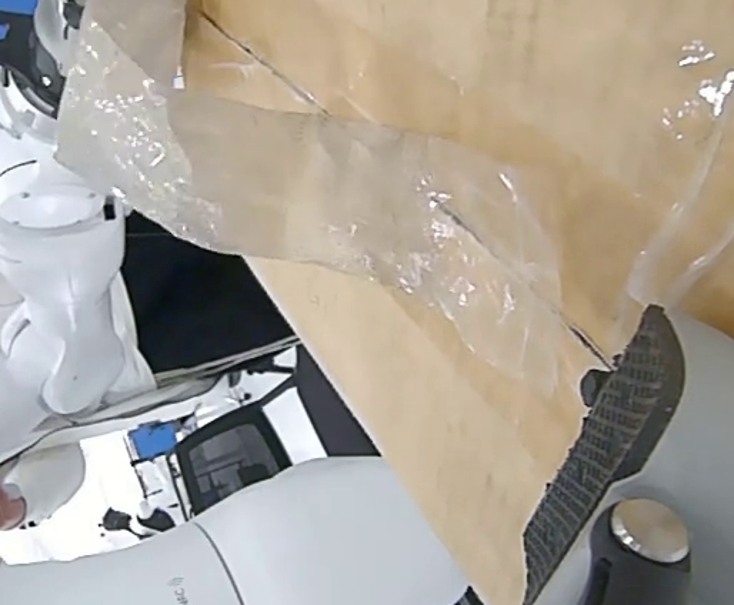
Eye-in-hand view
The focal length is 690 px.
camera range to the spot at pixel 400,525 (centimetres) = 56.3
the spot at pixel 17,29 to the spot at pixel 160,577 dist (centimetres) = 41.1
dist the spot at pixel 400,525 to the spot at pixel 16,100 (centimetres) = 42.4
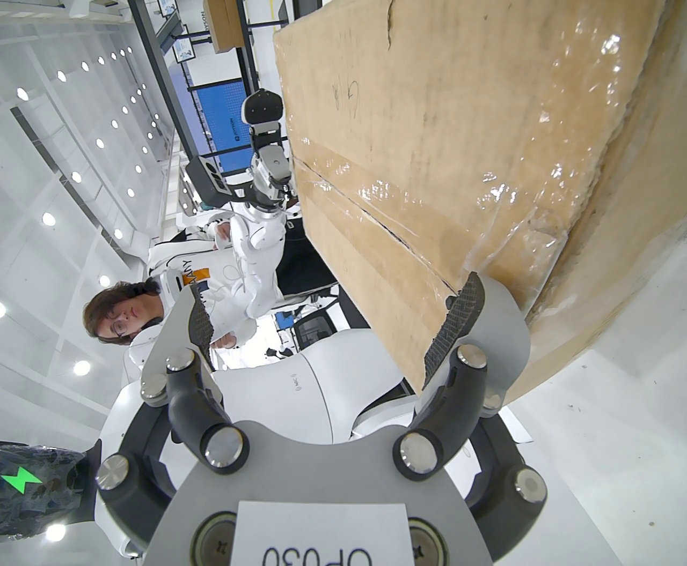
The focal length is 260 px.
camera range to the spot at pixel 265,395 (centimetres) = 51.2
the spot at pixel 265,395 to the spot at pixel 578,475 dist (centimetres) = 48.5
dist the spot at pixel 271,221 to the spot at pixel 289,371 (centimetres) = 31.7
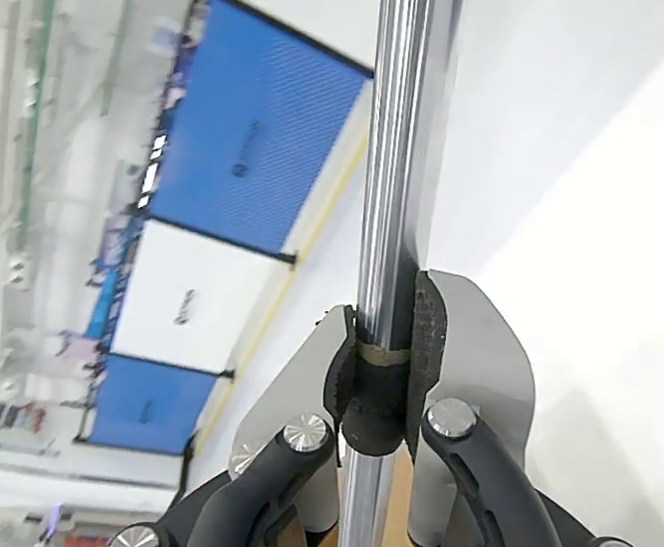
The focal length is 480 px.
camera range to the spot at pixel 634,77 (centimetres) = 119.8
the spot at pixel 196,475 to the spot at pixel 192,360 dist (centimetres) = 115.9
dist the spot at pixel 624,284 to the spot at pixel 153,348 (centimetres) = 414.0
